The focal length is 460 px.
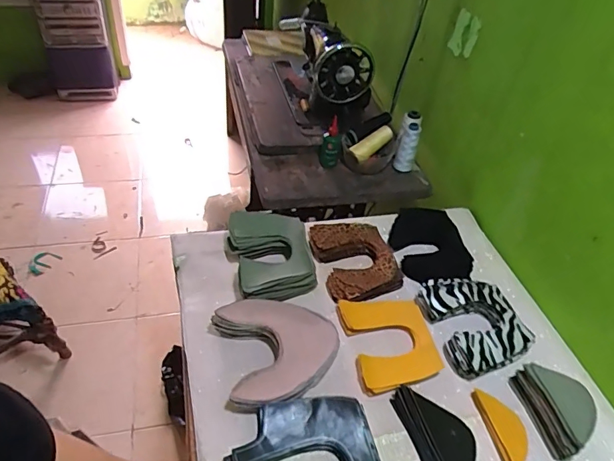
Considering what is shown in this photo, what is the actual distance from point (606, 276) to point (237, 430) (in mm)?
574

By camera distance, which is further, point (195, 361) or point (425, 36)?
point (425, 36)

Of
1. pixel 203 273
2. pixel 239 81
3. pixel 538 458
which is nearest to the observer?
pixel 538 458

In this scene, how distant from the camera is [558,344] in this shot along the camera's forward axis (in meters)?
0.794

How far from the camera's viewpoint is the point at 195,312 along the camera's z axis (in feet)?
2.463

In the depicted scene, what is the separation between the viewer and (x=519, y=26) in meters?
0.860

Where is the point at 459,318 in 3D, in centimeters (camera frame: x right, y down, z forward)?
(25.9, 15.0, 80.1)

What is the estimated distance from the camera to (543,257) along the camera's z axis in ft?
2.749

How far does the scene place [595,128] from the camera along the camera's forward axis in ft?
2.306

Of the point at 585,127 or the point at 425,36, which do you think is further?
the point at 425,36

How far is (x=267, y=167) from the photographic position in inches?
41.68

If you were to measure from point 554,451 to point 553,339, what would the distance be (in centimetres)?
22.2

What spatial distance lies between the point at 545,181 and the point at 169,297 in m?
1.290

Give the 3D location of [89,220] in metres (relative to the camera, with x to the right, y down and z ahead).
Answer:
(-1.023, -0.046, 2.112)

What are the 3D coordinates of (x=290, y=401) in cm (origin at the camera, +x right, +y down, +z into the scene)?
(-2.3, 22.9, 61.4)

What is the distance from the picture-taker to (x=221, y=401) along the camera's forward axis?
0.633 m

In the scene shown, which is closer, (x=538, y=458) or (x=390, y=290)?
(x=538, y=458)

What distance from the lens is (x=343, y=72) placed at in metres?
1.089

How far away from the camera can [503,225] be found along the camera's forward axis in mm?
936

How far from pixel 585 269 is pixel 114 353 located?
1362 millimetres

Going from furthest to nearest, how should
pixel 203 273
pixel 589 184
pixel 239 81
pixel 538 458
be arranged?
pixel 239 81 → pixel 203 273 → pixel 589 184 → pixel 538 458

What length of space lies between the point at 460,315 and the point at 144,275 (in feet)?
4.318

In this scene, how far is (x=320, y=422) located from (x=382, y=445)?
0.312 feet
